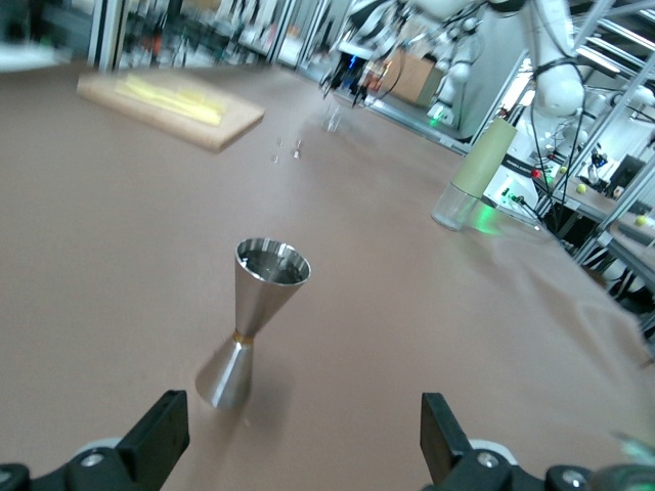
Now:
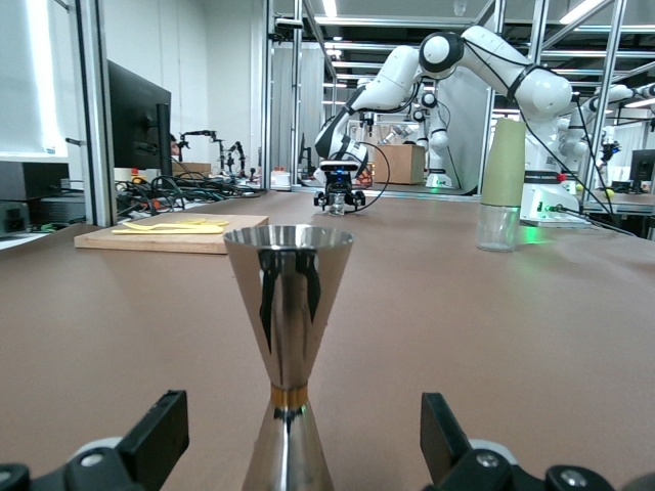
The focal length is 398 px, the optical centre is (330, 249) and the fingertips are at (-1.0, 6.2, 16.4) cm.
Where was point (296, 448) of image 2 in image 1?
[239, 365]
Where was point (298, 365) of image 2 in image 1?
[254, 326]
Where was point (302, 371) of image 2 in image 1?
[254, 328]
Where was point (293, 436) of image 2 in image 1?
[239, 358]
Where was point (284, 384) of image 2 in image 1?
[242, 332]
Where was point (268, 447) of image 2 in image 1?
[223, 358]
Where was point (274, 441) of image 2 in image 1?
[227, 356]
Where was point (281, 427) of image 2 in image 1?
[233, 350]
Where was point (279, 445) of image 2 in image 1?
[231, 359]
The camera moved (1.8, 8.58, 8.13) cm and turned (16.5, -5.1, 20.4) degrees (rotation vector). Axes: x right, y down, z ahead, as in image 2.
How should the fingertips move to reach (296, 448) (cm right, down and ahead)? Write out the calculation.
Match in image 1: (239, 365)
Lens distortion: small
With the camera's turn undone = (239, 365) rotated by (-16.5, 5.1, -20.4) degrees = (339, 523)
Disparity in y = 523 - 448 = 75 px
Pixels from centre = 523 - 249 = 274 px
Depth = (focal length * move down - pixels from centre * move ahead) / disparity = (398 * 8.58 - 274 * 8.13) / 75 = (3414.84 - 2227.62) / 75 = 1187.22 / 75 = 15.8 cm
Right of the camera = (x - centre x) * depth / focal length = (296 - 330) * 15.8 / 398 = -1.3 cm
Down from the camera = (y - centre y) * depth / focal length = (448 - 249) * 15.8 / 398 = 7.9 cm
From the fingertips = (right, down, depth) - fingertips = (-1.3, 7.9, 15.8) - (-1.0, 6.2, 16.4) = (-0.3, 1.7, -0.6) cm
Between the fingers? maybe
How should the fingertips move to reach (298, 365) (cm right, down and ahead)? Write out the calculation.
Match in image 1: (254, 326)
Lens distortion: small
With the camera's turn undone = (254, 326) rotated by (-16.5, 5.1, -20.4) degrees = (340, 470)
Disparity in y = 470 - 365 = 105 px
Pixels from centre = 470 - 249 = 221 px
Depth = (focal length * move down - pixels from centre * move ahead) / disparity = (398 * 8.58 - 221 * 8.13) / 105 = (3414.84 - 1796.73) / 105 = 1618.11 / 105 = 15.4 cm
Right of the camera = (x - centre x) * depth / focal length = (298 - 330) * 15.4 / 398 = -1.2 cm
Down from the camera = (y - centre y) * depth / focal length = (365 - 249) * 15.4 / 398 = 4.5 cm
From the fingertips = (right, down, depth) - fingertips = (-1.2, 4.5, 15.4) - (-1.0, 6.2, 16.4) = (-0.2, -1.7, -1.0) cm
Between the fingers? no
